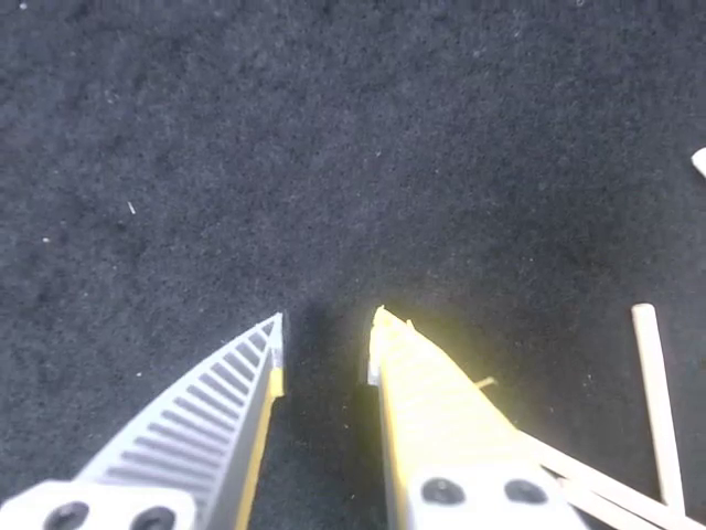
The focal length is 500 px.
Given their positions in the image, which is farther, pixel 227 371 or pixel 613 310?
pixel 613 310

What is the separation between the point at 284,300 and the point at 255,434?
3.9 centimetres

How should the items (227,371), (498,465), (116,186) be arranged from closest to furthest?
(498,465) < (227,371) < (116,186)

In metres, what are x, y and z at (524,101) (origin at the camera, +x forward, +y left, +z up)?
(0.139, -0.050, 0.043)

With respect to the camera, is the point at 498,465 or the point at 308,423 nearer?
the point at 498,465

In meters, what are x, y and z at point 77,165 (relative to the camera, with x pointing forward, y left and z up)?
(0.126, 0.066, 0.023)

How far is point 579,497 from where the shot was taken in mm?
138

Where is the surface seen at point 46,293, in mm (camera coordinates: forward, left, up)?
(126, 74, -9)

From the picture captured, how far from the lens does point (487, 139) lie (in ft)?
0.452

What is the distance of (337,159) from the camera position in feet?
0.437

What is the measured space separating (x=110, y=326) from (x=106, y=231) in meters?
0.024

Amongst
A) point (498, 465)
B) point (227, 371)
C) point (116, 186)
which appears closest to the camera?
point (498, 465)

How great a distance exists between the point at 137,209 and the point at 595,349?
0.427ft

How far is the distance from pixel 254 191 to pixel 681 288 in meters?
0.124

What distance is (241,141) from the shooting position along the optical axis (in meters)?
0.130

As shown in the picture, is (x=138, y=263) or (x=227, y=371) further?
(x=138, y=263)

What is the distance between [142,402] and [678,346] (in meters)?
0.150

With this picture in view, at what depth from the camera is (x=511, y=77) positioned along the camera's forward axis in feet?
0.453

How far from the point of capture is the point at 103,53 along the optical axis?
126mm

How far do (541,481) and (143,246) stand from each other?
0.103 m

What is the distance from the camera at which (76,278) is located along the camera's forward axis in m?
0.127

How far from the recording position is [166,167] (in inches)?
5.06

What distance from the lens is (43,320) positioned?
12.7 cm
